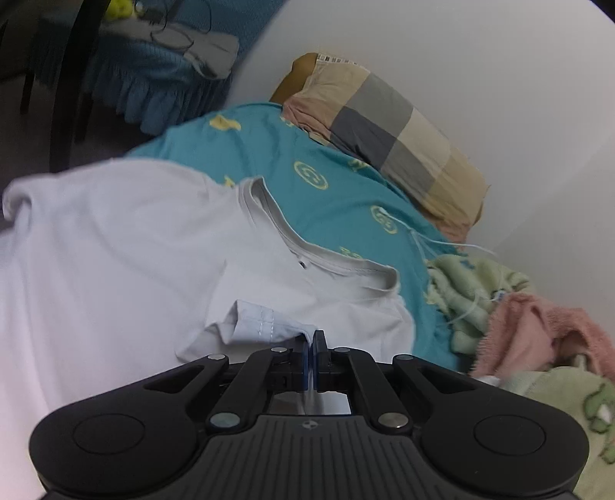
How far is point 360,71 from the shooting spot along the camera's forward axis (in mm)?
643

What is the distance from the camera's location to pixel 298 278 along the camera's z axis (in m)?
0.266

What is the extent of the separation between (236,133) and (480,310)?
53.3cm

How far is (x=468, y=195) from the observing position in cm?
73.8

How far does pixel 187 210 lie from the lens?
9.34 inches

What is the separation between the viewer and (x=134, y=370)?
137 millimetres

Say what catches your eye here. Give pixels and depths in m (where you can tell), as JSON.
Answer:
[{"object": "blue chair", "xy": [153, 69], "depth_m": 0.483}, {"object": "white cable", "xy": [442, 242]}, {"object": "folded-over sleeve", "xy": [261, 319]}, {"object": "teal bed sheet", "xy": [327, 162], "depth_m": 0.524}, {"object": "white T-shirt", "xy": [115, 250], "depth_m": 0.175}, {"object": "checked pillow", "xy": [384, 131], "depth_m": 0.638}]

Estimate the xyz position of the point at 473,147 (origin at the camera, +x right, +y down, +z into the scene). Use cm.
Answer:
(57.8, -43.0, 83.4)

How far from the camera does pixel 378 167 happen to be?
63.1 cm

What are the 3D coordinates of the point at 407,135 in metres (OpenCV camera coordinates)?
(0.250, -0.343, 0.655)

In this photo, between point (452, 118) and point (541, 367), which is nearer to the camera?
point (541, 367)

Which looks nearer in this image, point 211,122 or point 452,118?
point 211,122

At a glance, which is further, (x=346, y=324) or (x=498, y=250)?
(x=498, y=250)

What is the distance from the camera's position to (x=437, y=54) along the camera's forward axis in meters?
0.674

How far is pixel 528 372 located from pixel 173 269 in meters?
0.475

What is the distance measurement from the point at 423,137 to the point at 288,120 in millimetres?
370

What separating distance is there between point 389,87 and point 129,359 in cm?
82.4

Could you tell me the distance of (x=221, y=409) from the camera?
0.064 metres
